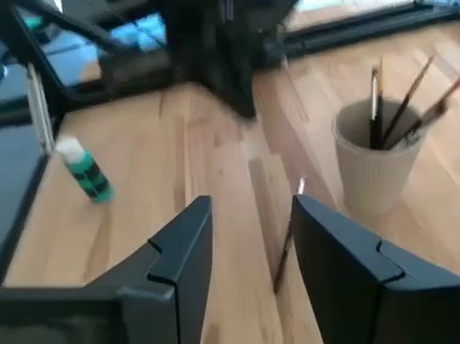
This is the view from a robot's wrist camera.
> Is the white ribbed cup at 374,170 to your left, gripper-wise?
no
> Is the thin dark-handled paintbrush at 408,96 to your left, gripper-wise?
no
> After going 50 centimetres forward, am I still short of the thin dark-handled paintbrush at 408,96?
no
